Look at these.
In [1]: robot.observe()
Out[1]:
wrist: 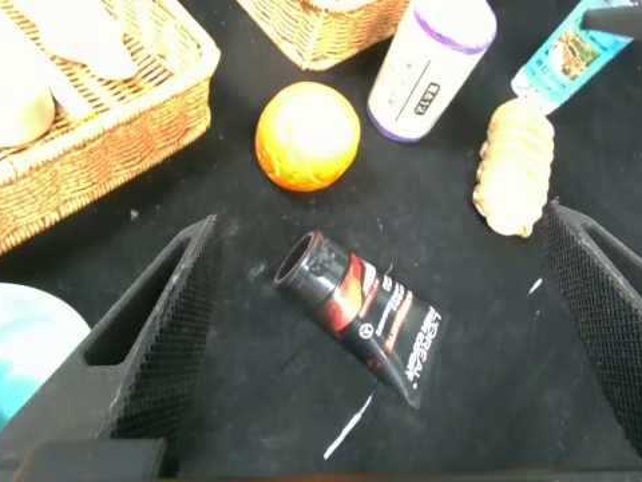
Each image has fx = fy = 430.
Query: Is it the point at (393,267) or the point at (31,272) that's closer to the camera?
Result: the point at (31,272)
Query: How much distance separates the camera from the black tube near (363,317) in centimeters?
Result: 27.2cm
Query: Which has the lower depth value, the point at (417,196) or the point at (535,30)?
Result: the point at (417,196)
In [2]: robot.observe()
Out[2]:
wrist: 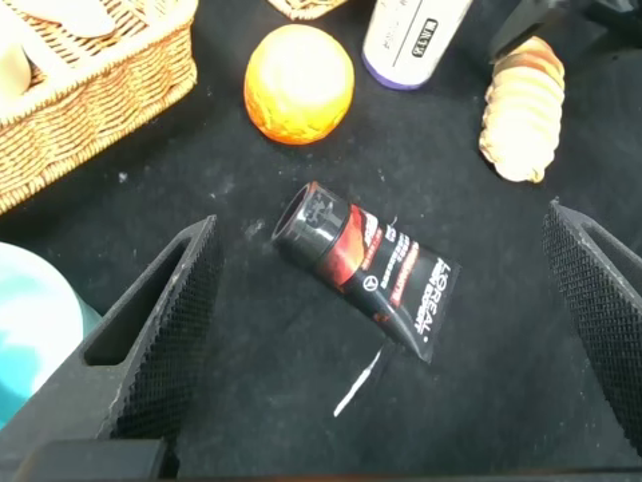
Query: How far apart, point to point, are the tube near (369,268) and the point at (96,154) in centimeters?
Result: 18.8cm
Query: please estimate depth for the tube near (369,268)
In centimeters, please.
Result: 26.1cm
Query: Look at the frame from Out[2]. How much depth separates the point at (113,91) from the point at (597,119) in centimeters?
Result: 15.0cm
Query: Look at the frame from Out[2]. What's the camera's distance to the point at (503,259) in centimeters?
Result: 32.4cm
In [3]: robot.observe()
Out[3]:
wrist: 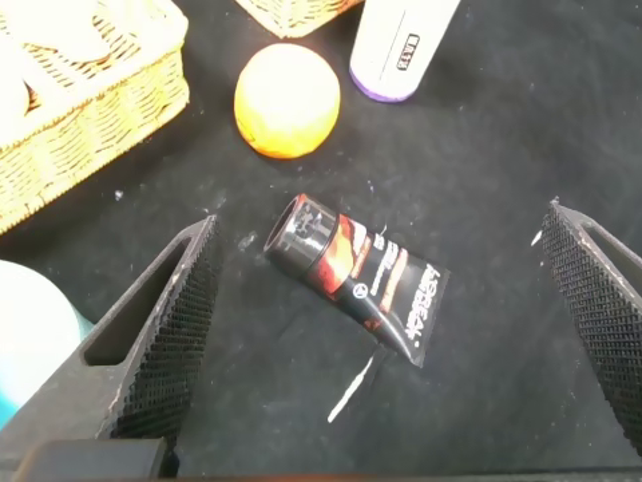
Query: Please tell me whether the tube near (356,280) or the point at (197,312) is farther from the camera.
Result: the tube near (356,280)
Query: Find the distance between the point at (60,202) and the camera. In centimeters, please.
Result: 28.3cm
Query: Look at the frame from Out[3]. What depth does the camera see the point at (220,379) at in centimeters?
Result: 25.9cm
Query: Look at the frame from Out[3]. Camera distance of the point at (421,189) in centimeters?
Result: 34.6cm
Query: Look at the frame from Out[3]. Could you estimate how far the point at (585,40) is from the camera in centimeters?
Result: 47.5cm
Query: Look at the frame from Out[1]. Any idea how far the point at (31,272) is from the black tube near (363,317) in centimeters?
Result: 20.0cm
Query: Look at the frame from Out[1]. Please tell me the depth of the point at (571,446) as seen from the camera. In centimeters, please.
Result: 31.3cm
